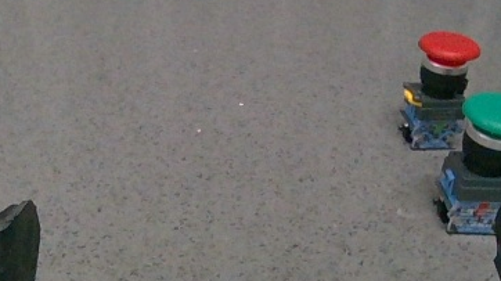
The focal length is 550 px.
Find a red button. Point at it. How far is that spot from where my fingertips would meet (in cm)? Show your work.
Where the fingertips would meet: pixel (262, 198), depth ≈ 10.2 cm
Red button: pixel (451, 49), depth ≈ 34.9 cm
Ahead = object depth − fingertip depth = 34.9 − 10.2 = 24.7 cm
Right of the fingertips ≈ 14.5 cm
Down from the fingertips ≈ -5.0 cm
Distance = √(ahead² + right² + down²) = √(24.7² + 14.5² + (-5.0)²) = 29.1 cm
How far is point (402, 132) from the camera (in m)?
0.40
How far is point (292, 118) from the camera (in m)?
0.42
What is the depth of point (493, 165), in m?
0.28
